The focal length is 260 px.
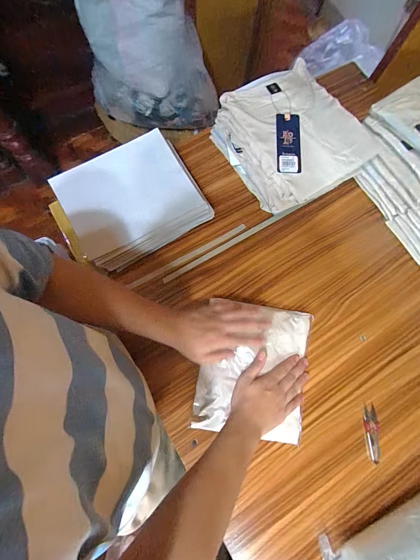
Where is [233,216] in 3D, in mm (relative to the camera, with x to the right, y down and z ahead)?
(56, -150, 601)

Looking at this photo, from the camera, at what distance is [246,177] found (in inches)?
23.51

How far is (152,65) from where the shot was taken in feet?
3.385

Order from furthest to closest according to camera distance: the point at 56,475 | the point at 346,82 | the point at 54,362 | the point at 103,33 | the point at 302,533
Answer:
the point at 103,33, the point at 346,82, the point at 302,533, the point at 54,362, the point at 56,475

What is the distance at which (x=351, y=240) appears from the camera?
0.601 meters

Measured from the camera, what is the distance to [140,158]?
55.4cm

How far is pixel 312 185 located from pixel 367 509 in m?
0.606

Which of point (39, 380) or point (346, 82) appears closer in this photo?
point (39, 380)

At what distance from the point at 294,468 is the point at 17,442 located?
49.0cm

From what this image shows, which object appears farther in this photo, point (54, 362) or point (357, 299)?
point (357, 299)

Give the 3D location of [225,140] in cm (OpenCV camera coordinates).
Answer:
(3.6, -31.9, 58.7)

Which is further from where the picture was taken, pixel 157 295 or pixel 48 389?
pixel 157 295

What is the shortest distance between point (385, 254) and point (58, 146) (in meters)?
1.843

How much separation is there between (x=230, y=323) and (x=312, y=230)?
30.9 cm

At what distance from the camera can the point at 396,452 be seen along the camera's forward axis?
1.633ft

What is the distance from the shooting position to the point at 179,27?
102.1 centimetres

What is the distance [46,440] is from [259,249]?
19.35 inches

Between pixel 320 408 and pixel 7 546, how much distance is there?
511 mm

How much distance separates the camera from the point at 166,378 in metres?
0.521

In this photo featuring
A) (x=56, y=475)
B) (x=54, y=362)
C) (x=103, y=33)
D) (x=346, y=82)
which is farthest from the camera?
(x=103, y=33)

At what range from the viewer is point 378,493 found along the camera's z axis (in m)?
0.478

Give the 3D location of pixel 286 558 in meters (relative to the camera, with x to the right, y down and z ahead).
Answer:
(0.135, 0.492, 0.452)

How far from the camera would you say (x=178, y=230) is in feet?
1.774
